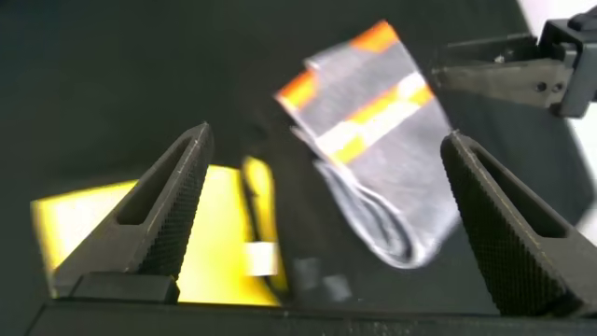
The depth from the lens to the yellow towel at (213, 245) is 23 centimeters.
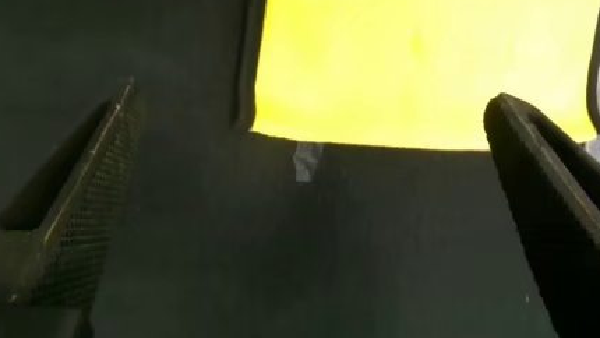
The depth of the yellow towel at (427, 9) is 28 centimeters.
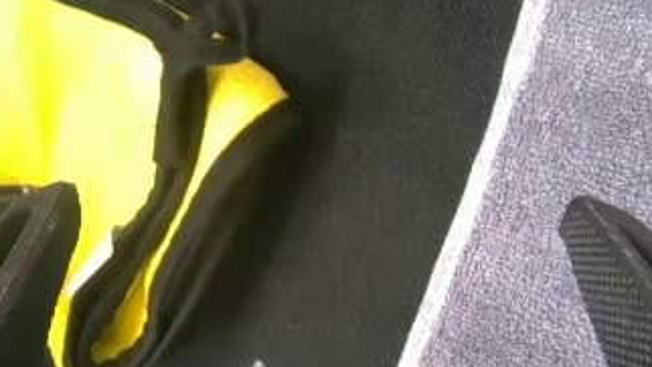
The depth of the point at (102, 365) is 23 centimeters.
